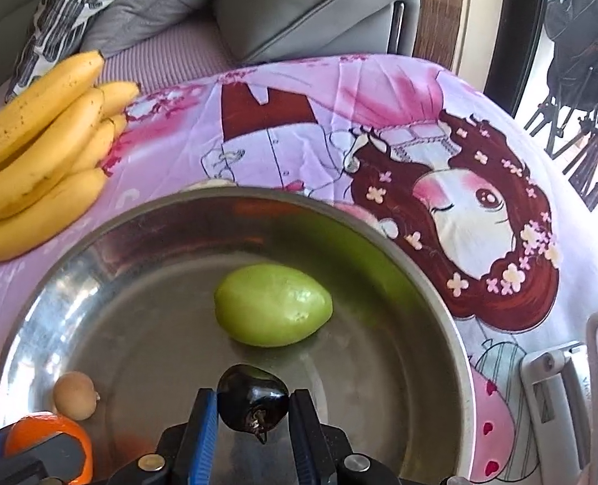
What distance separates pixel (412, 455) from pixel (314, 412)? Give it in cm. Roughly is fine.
Approximately 7cm.
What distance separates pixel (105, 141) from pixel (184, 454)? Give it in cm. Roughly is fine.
Approximately 28cm.
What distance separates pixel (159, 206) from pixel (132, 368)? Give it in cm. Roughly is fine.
Approximately 9cm.
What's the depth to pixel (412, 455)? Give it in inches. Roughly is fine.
Roughly 5in.
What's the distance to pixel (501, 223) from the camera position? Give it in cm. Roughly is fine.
Roughly 21cm from the viewpoint.
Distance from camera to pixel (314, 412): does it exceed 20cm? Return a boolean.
false
